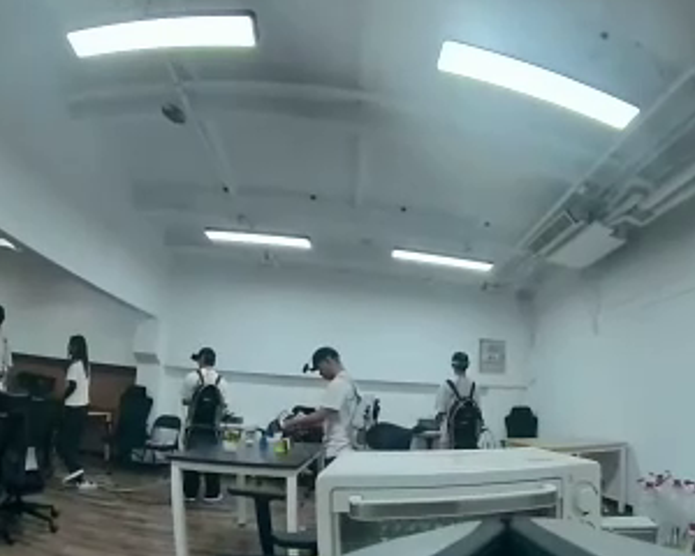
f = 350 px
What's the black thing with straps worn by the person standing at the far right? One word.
Backpack
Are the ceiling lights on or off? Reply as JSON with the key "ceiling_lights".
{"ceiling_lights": "on"}
depth from camera for the oven @ (459, 489)
1.3 ft
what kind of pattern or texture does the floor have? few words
brown wood-grain planks
